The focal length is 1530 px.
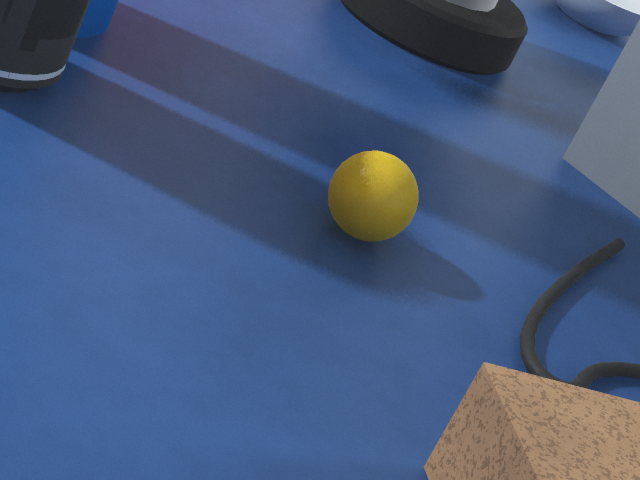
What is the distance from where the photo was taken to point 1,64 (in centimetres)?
68.7

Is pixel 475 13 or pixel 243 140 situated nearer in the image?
pixel 243 140

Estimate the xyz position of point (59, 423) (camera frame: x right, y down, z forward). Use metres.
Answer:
(-0.087, 0.061, 0.510)

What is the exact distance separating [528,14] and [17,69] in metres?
0.606

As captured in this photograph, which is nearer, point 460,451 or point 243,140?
point 460,451

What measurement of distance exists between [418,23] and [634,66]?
0.492 feet

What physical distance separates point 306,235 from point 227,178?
49mm

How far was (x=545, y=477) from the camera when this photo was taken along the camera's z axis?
0.505 metres

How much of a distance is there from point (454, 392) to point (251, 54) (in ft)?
1.006

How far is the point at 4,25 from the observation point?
67.7cm

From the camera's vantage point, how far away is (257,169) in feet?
2.451

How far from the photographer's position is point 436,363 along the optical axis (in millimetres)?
655

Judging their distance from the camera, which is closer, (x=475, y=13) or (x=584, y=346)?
(x=584, y=346)

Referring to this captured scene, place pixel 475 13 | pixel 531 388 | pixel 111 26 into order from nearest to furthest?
1. pixel 531 388
2. pixel 111 26
3. pixel 475 13

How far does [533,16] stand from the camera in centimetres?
120.9

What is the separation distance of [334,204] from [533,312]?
0.353 feet

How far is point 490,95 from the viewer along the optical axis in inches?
39.20

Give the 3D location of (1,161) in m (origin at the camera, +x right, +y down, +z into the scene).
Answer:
(-0.134, -0.033, 0.646)

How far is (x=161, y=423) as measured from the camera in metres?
0.534

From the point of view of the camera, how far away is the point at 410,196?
0.709 m

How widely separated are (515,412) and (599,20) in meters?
0.745

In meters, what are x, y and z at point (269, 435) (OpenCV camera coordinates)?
(-0.018, 0.071, 0.556)

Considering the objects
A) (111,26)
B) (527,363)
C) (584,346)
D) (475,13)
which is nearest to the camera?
(527,363)
